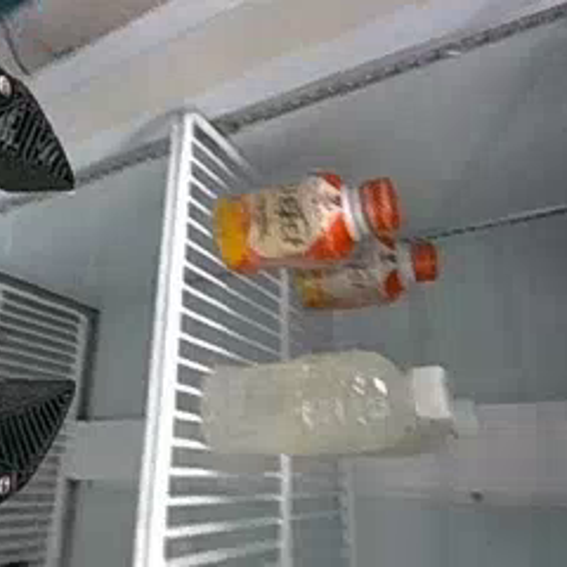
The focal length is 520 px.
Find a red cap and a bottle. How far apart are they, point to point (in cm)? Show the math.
Red cap: at (381, 204), depth ≈ 34.7 cm
Bottle: at (296, 225), depth ≈ 35.5 cm
Gap in the image plane ≈ 5.9 cm
Depth gap = 35.5 - 34.7 = 0.8 cm
Straight-line distance = sqrt(gap in the image plane^2 + depth gap^2) = sqrt(5.9^2 + 0.8^2) = 6.0 cm
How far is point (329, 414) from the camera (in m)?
0.30
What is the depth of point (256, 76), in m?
0.37
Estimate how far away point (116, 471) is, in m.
0.73
